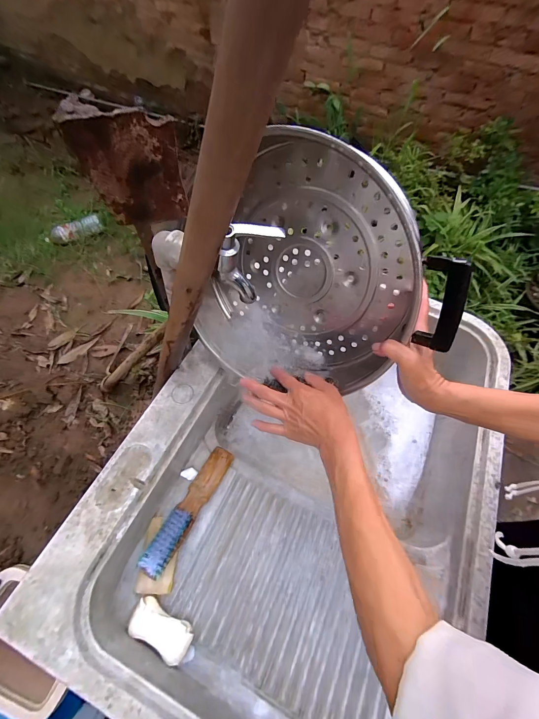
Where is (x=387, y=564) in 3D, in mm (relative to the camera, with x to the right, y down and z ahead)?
(105, 181, 268)

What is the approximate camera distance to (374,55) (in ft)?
5.768

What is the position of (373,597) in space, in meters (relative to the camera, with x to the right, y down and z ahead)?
(0.085, 0.195, 0.249)

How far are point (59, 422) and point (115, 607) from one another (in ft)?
3.880

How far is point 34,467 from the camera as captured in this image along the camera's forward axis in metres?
1.247

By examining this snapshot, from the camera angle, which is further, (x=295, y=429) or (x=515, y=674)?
(x=295, y=429)

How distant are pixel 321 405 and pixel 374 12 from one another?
233.7 cm

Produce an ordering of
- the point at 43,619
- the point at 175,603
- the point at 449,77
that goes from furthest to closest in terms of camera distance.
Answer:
the point at 449,77 → the point at 175,603 → the point at 43,619

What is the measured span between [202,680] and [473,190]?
203.5 cm

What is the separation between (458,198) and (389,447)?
143.1 centimetres

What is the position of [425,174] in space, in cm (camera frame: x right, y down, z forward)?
(74.7, -88.6, 145.0)

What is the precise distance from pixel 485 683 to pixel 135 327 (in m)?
1.745

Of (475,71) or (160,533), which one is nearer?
(160,533)

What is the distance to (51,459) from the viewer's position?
49.97 inches

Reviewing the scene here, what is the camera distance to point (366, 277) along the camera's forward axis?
0.446 meters

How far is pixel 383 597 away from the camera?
24.6cm

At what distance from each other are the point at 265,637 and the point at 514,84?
2.491 meters

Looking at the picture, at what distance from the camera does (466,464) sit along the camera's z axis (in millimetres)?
536

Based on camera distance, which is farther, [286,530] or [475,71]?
[475,71]

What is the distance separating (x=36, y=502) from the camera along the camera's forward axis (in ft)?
3.839

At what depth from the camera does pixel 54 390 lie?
55.69 inches

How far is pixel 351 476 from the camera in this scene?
13.27 inches

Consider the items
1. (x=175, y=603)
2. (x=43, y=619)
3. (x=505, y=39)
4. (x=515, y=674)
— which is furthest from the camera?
(x=505, y=39)
